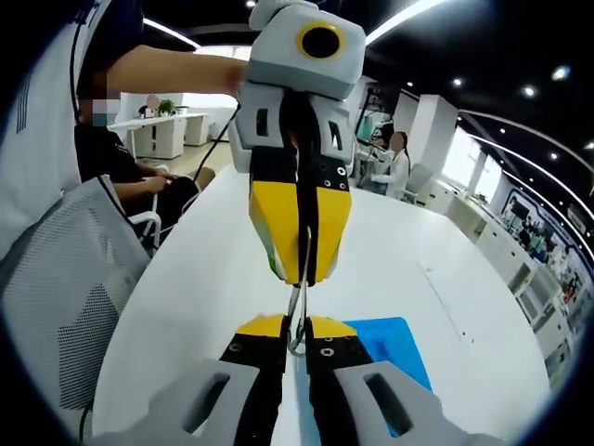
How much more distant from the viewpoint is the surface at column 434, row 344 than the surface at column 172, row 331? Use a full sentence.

In this image, the surface at column 434, row 344 is behind the surface at column 172, row 331 by roughly 5.6 centimeters.

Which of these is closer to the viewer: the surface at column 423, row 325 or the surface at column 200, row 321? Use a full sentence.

In the depth comparison of the surface at column 423, row 325 and the surface at column 200, row 321, the closer one is the surface at column 200, row 321.

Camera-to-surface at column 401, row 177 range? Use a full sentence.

In camera coordinates, the surface at column 401, row 177 has a depth of 191.5 centimeters.

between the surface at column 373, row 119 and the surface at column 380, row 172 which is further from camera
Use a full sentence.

Given the surface at column 373, row 119 and the surface at column 380, row 172, the farther one from the lens is the surface at column 380, row 172.

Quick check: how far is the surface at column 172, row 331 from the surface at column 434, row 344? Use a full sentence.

The estimated distance from the surface at column 434, row 344 to the surface at column 172, row 331 is 40.0 centimeters.

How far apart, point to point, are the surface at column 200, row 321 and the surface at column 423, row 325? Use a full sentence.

The surface at column 200, row 321 and the surface at column 423, row 325 are 35.7 centimeters apart.

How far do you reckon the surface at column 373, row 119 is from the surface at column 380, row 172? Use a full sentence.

Measured point to point, the surface at column 373, row 119 and the surface at column 380, row 172 are 63.1 centimeters apart.

